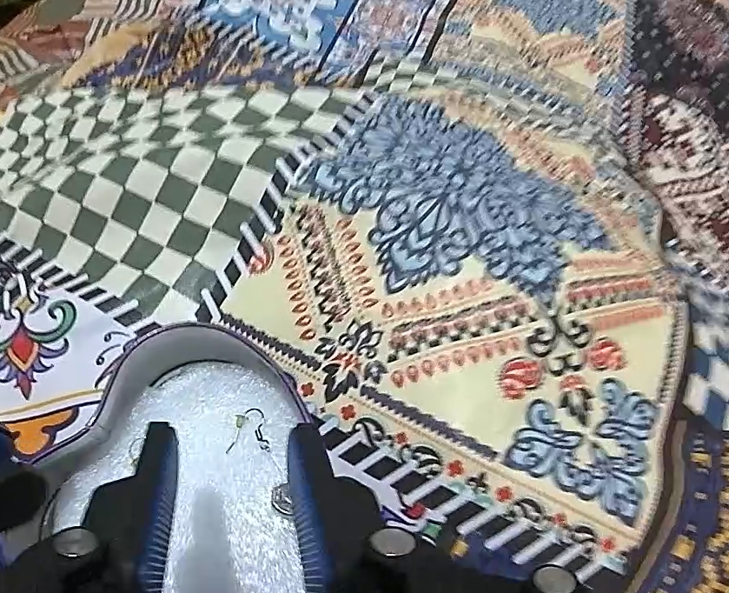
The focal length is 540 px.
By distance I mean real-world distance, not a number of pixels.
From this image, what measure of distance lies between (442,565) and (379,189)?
0.153m

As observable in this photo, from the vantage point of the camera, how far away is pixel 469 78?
39.1 cm

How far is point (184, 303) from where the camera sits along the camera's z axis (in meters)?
0.199

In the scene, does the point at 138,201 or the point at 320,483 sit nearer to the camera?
the point at 320,483

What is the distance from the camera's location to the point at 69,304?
0.191 m

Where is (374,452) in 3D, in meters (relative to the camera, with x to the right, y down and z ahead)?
(0.004, 0.049, 0.167)

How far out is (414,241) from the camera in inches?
7.70

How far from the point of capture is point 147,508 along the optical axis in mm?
83

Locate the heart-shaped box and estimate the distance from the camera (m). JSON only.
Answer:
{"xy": [195, 348], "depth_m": 0.164}

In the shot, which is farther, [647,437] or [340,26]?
[340,26]

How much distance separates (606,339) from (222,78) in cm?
35.0

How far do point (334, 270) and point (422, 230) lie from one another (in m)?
0.036

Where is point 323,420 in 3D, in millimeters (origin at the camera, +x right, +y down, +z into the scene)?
(-13, 41, 176)

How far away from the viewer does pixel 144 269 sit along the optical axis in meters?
0.203

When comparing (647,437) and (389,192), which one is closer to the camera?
(647,437)

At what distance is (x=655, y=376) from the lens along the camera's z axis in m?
0.180

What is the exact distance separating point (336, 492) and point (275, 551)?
54 mm

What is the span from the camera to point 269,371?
15.7 centimetres
